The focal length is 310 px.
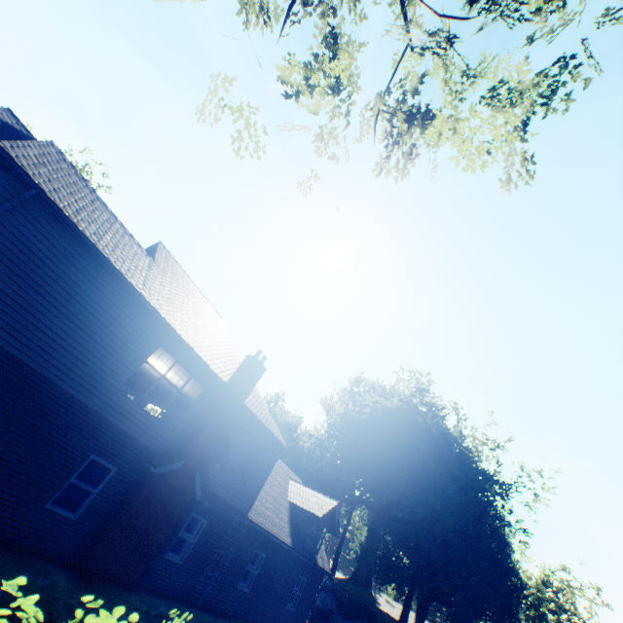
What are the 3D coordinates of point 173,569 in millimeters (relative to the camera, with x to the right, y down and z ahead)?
(-5268, 9885, 11914)

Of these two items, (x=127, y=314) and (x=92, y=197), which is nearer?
(x=127, y=314)

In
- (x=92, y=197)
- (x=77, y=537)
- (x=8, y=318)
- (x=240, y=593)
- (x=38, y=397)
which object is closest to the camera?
(x=8, y=318)

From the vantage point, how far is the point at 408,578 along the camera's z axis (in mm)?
48562

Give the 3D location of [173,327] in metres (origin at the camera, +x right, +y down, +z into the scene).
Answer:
(-5.03, 0.59, 11.37)

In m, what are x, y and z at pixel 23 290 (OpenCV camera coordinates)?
(-7.67, -0.56, 8.30)

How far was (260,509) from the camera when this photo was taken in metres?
16.0

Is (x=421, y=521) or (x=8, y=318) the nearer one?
(x=8, y=318)

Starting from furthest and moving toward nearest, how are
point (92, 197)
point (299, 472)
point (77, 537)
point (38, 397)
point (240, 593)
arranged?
point (299, 472) > point (240, 593) > point (92, 197) > point (77, 537) > point (38, 397)

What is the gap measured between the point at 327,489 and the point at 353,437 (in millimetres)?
9002

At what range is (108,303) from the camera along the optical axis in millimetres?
9898

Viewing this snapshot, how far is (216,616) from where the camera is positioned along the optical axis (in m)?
13.1

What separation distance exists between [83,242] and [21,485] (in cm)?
681

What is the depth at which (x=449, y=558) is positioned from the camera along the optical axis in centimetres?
4672

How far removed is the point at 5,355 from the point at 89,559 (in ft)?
21.4

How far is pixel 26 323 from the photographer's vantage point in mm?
8367

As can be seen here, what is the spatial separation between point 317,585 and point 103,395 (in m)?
18.9

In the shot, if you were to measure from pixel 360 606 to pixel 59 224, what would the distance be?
36630mm

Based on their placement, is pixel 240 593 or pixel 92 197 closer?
pixel 92 197

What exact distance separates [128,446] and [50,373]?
3.48 meters

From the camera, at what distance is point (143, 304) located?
10.4 m

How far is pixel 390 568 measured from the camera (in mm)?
49938

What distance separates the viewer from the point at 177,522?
11984 millimetres
